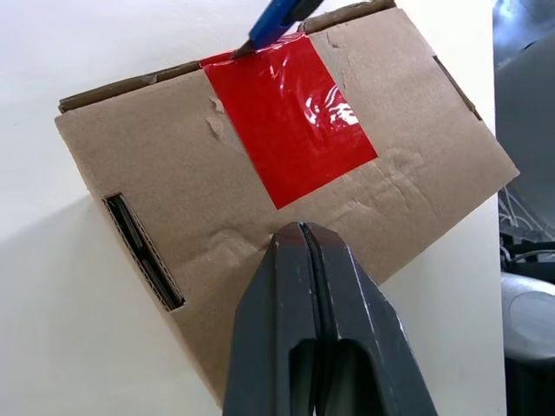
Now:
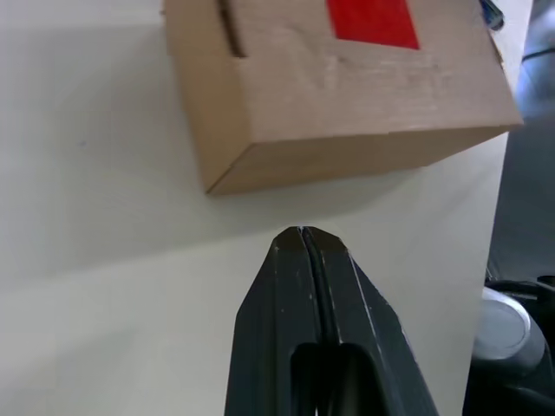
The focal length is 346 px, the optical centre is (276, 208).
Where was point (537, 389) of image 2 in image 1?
out of view
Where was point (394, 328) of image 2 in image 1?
on the gripper
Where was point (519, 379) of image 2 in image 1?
out of view
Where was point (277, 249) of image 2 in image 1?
on the gripper
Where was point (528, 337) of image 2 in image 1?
out of view
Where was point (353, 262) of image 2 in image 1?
on the gripper
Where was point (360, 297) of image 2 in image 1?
on the gripper
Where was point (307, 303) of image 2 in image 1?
on the gripper
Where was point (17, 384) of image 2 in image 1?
out of view
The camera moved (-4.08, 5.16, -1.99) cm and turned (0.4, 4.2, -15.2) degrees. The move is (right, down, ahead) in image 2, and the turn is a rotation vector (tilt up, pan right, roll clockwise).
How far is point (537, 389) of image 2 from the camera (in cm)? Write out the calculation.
In image 1: out of view, so can't triangulate
Depth by eye ≈ 33.6 cm
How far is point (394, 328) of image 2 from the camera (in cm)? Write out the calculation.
In image 1: it moves with the camera, so can't triangulate
Depth by eye ≈ 6.1 cm
